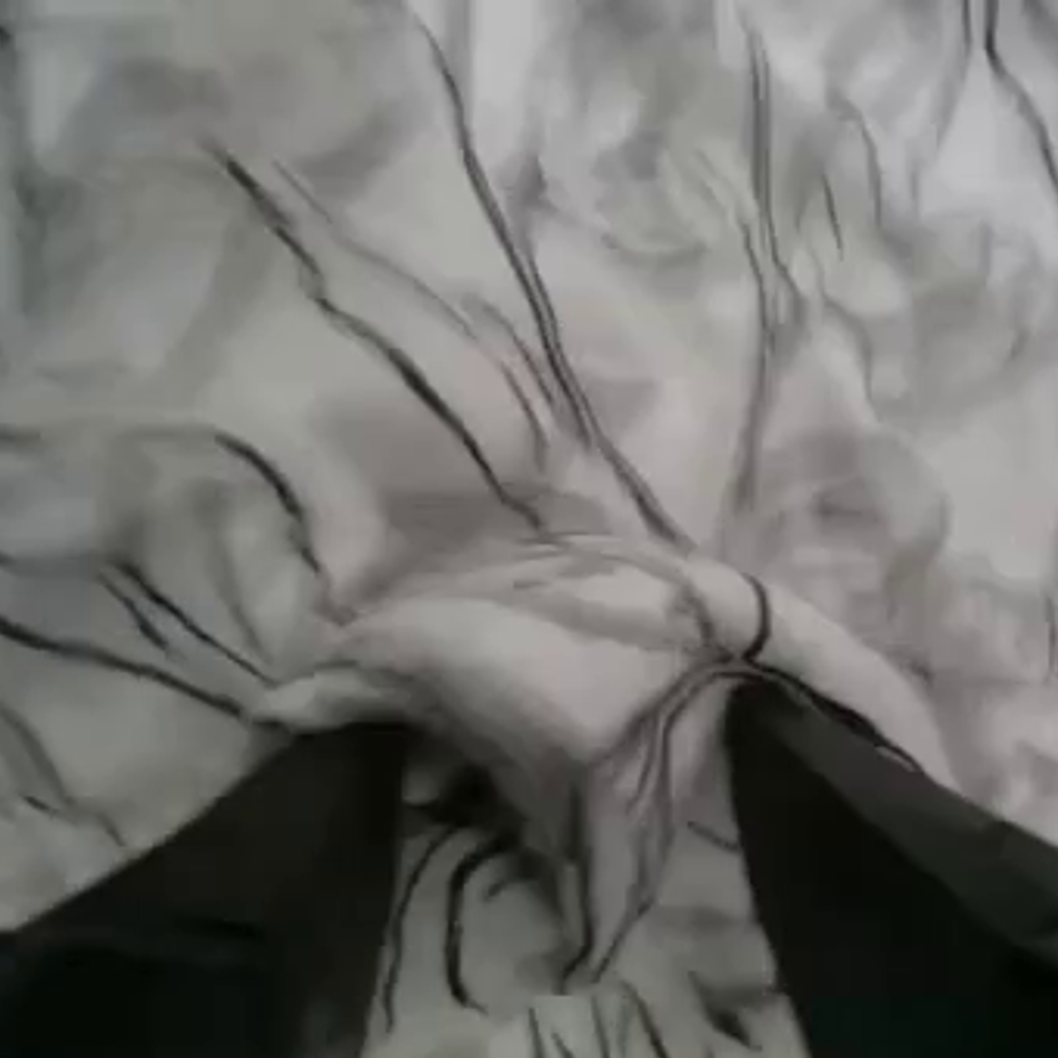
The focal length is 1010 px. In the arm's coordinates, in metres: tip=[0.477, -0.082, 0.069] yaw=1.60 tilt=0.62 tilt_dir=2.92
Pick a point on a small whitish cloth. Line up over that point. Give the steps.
Small whitish cloth: pixel (583, 359)
Spot straight below the gripper: (564, 736)
Offset right in the image: about 0.016 m
Offset up in the image: about 0.065 m
Image right, in the arm's axes = (cos(yaw), sin(yaw)) = (cos(1.60), sin(1.60)) = (-0.029, 1.000)
Image up, in the arm's axes = (-sin(yaw), cos(yaw)) = (-1.000, -0.029)
Move = offset right * image right + offset up * image up = 0.016 * (-0.029, 1.000) + 0.065 * (-1.000, -0.029) = (-0.065, 0.014) m
New position = tip + move = (0.477, -0.082) + (-0.065, 0.014) = (0.412, -0.068) m
Length of the move = sqrt((-0.065)^2 + 0.014^2) = 0.066 m
Lined up already (within 0.02 m)? 0.066 >= 0.02, so no
